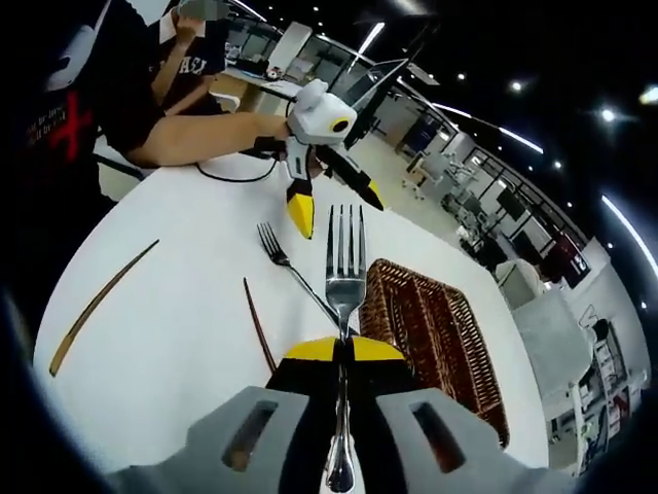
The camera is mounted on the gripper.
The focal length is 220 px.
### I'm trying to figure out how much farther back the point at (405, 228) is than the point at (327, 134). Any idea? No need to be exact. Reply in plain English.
The point at (405, 228) is farther from the camera than the point at (327, 134) by 1 ft.

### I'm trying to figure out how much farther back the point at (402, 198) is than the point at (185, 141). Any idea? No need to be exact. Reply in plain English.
The point at (402, 198) is farther from the camera than the point at (185, 141) by 11 ft.

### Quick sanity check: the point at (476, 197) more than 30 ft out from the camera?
No

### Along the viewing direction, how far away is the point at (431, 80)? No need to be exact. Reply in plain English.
Looking through the camera, the point at (431, 80) is about 13 ft away.

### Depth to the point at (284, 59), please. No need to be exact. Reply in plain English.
From the viewpoint of this photo, the point at (284, 59) is 13 ft away.

